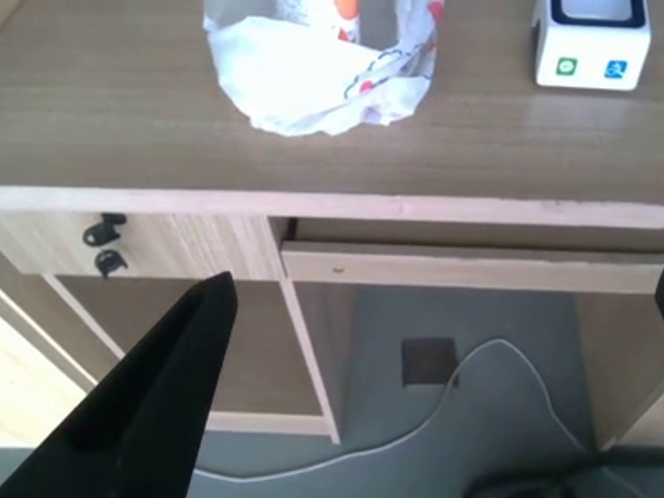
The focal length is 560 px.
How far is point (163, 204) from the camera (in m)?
0.485
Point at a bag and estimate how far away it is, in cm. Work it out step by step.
Position in the image: (311, 67)
Edge pixels: (214, 68), (434, 68)
Span in pixels = 434 - 214 = 220 px
Actual span: about 19.5 cm
Distance from the camera = focal length * actual span / span in pixels = 560 * 19.5 / 220 = 49.6 cm
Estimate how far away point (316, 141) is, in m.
0.505
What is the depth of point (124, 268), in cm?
55.4
